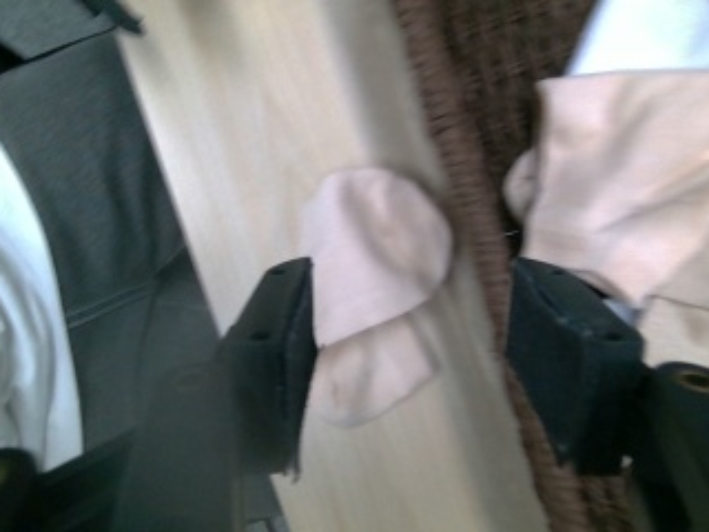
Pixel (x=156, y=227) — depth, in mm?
391 mm
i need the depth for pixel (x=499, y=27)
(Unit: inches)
9.5 in
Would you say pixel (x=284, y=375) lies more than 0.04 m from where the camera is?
Yep
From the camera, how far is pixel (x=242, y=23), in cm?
26.8 cm
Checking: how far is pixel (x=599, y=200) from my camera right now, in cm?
20.5 cm
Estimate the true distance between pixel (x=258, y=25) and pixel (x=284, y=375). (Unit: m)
0.249 m
